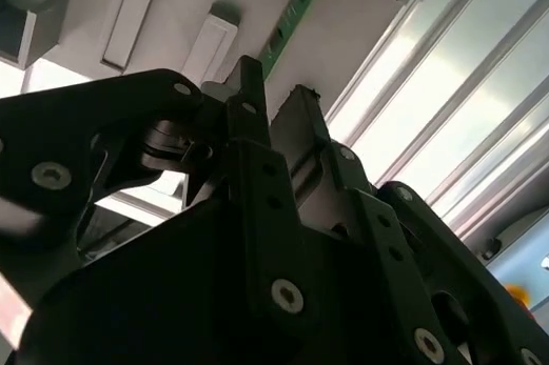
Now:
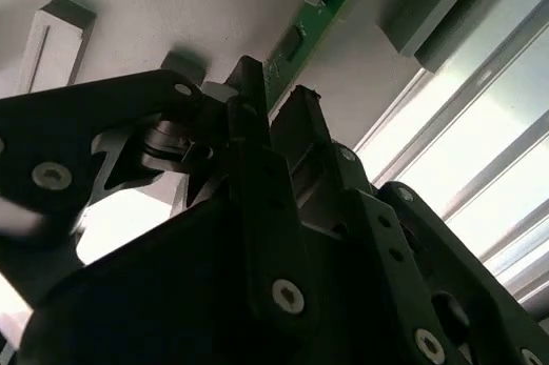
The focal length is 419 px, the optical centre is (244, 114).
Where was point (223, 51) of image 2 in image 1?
[254, 1]
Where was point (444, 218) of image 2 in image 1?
[428, 137]
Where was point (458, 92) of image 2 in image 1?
[431, 29]
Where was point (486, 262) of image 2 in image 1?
[465, 176]
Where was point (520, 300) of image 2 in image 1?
[495, 210]
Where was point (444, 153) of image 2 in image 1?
[424, 80]
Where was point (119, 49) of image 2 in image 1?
[176, 3]
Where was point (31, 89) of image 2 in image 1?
[111, 35]
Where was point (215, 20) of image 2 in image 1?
out of view
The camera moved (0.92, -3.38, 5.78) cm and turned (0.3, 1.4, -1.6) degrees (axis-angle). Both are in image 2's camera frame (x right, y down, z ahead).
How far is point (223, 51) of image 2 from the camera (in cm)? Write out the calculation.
Same point in image 1: (254, 1)
Lens distortion: small
Without the rotation = (254, 1) rotated by (-0.3, -1.4, 1.6) degrees = (247, 4)
Shift in y = 4 - 51 = -47 px
Pixels from centre = 4 - 114 = -110 px
Depth = (focal length × move down - pixels from centre × move ahead) / shift = (419 × (-3.38) - (-110) × 5.78) / (-47) = (-1416.22 - (-635.8)) / (-47) = -780.42 / (-47) = 16.6 cm
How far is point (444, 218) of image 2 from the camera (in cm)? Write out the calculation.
Same point in image 1: (428, 137)
Lens distortion: small
Without the rotation = (428, 137) rotated by (-0.3, -1.4, 1.6) degrees = (415, 144)
Shift in y = 144 - 218 = -74 px
Pixels from centre = 144 - 114 = 30 px
Depth = (focal length × move down - pixels from centre × move ahead) / shift = (419 × (-3.38) - 30 × 5.78) / (-74) = (-1416.22 - 173.4) / (-74) = -1589.62 / (-74) = 21.5 cm
